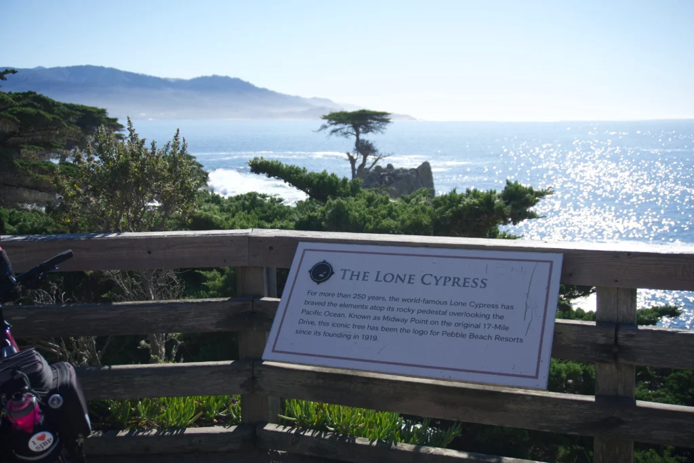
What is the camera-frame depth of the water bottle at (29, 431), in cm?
222.3
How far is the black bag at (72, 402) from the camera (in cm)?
234.4
